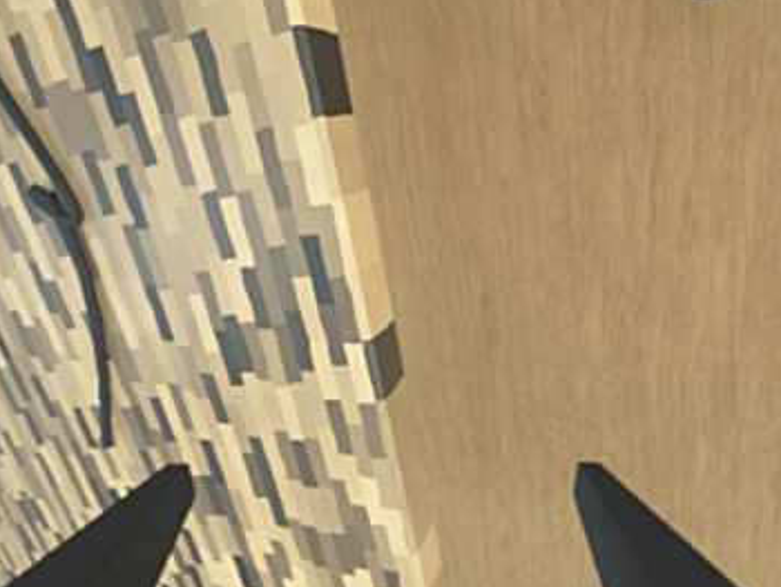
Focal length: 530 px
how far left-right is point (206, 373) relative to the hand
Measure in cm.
My estimate is 10.5 centimetres to the left.
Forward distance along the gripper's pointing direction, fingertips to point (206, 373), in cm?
13.5 centimetres ahead.
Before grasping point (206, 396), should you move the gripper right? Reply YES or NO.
NO
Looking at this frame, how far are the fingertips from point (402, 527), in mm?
About 146 millimetres from point (402, 527).
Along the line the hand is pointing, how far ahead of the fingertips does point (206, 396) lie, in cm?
Something like 13.6 centimetres.
